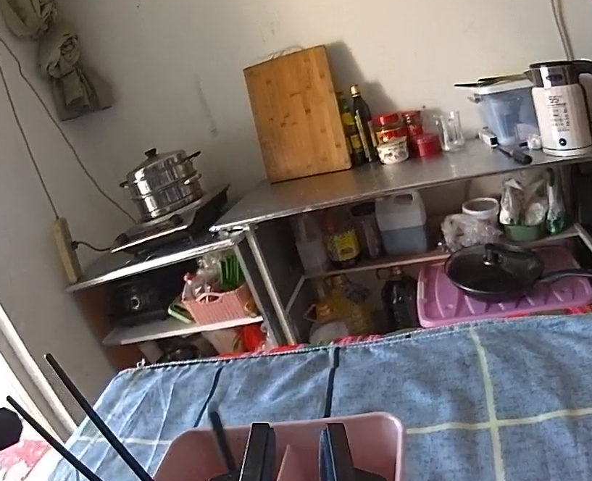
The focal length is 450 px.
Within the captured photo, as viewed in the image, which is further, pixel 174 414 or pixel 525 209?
pixel 525 209

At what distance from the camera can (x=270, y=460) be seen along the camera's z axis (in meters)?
0.10

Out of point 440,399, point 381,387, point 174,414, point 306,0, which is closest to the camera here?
point 440,399

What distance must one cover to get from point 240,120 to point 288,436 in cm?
150.8

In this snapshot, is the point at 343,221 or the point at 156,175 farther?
the point at 343,221

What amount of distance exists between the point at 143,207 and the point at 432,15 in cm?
117.3

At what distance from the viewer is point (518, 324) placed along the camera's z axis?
461mm

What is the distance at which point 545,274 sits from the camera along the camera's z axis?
1090 mm

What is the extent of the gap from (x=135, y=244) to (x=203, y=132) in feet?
1.81

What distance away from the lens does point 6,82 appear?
1.33 meters

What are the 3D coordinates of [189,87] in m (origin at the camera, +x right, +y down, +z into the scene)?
(-0.400, -0.602, 1.621)

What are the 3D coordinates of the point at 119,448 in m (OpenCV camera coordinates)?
(-0.102, 0.115, 0.219)

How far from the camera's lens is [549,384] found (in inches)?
14.42

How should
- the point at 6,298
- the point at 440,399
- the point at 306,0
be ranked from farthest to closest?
the point at 306,0, the point at 6,298, the point at 440,399

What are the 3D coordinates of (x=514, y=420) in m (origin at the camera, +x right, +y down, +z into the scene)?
(0.200, 0.154, 0.344)

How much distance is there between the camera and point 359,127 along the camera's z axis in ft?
4.84

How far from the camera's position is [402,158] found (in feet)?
4.55

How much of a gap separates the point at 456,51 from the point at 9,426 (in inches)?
60.86

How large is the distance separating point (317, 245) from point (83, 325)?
3.001 feet

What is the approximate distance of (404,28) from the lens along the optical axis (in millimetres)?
1368

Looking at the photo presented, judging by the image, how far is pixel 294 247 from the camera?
1594mm

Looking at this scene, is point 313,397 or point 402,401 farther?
point 313,397

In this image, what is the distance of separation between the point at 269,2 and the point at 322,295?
1100 millimetres
